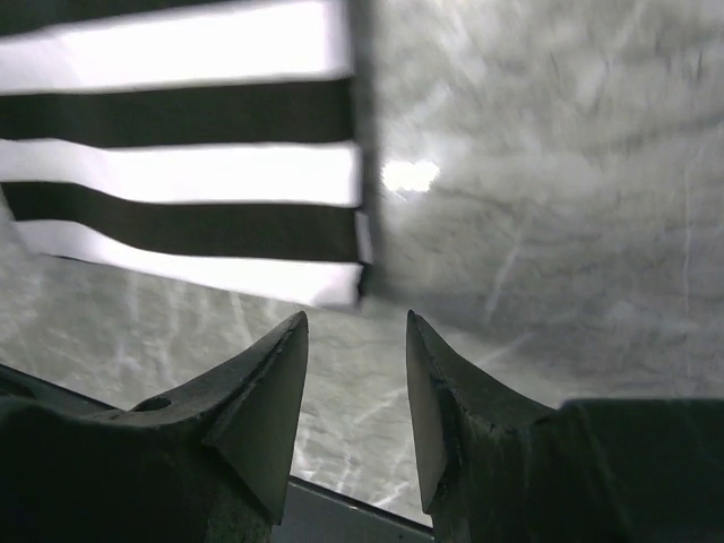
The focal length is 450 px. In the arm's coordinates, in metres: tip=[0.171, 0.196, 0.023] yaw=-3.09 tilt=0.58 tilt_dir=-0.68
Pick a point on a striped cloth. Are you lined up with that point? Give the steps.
Striped cloth: at (177, 132)
Spot straight below the gripper: (378, 298)
Error right in the image ~ -0.065 m
Error up in the image ~ 0.057 m
Image right, in the arm's axes = (cos(yaw), sin(yaw)) = (cos(-3.09), sin(-3.09)) = (-0.999, -0.052)
Image up, in the arm's axes = (-sin(yaw), cos(yaw)) = (0.052, -0.999)
Move = error right * image right + error up * image up = -0.065 * (-0.999, -0.052) + 0.057 * (0.052, -0.999) = (0.068, -0.054) m
New position = tip + move = (0.171, 0.196) + (0.068, -0.054) = (0.239, 0.142) m
Distance to move = sqrt(0.068**2 + (-0.054)**2) = 0.087 m
Lined up (within 0.02 m)? 0.087 >= 0.02, so no
